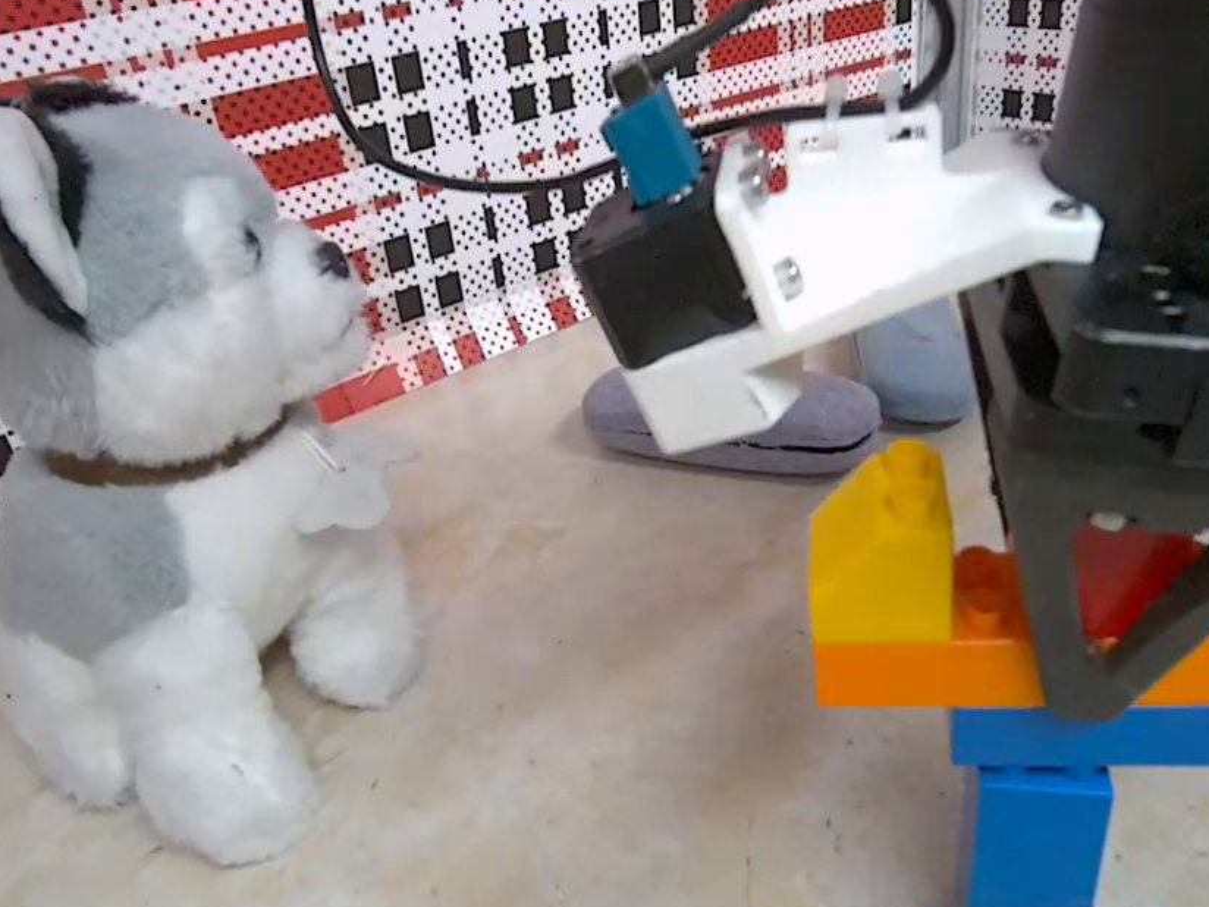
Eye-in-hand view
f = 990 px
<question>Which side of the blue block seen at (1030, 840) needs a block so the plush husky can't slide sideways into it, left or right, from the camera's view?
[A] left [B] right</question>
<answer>A</answer>
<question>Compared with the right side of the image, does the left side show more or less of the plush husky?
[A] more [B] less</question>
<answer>A</answer>
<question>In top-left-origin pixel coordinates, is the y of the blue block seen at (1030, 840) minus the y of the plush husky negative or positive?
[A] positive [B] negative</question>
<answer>A</answer>
